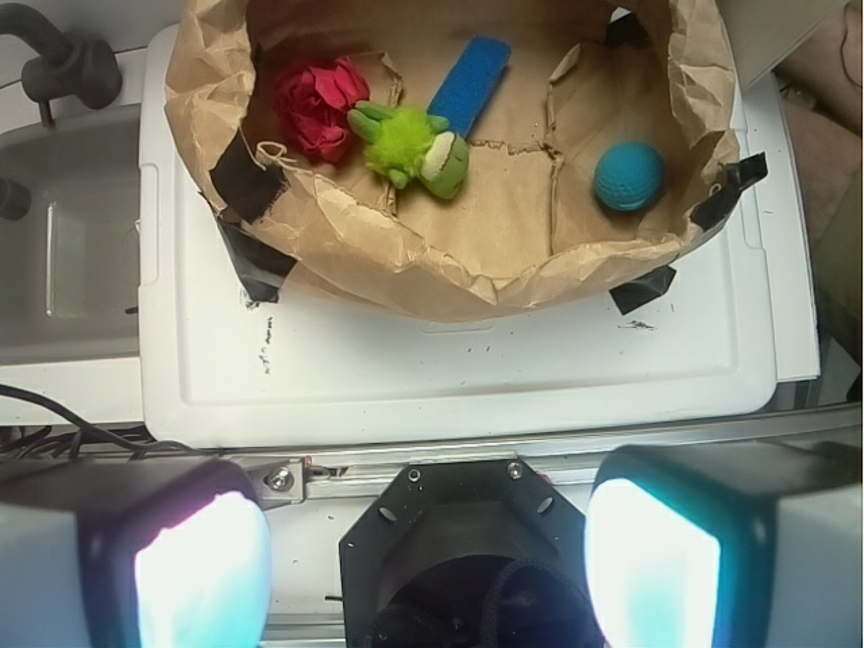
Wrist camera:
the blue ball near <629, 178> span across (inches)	1.5
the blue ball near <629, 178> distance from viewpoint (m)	0.250
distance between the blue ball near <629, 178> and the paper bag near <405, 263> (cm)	17.0
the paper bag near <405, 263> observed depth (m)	0.157
